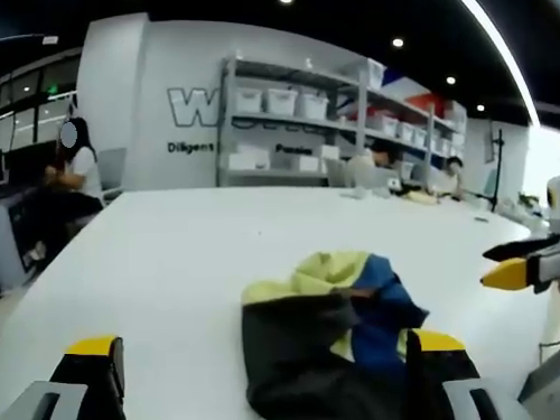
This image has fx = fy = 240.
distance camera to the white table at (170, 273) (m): 0.4
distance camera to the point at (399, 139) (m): 2.9
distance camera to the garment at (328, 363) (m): 0.2
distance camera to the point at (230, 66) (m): 1.8
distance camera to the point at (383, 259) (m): 0.3
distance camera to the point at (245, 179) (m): 2.7
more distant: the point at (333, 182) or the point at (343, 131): point at (343, 131)
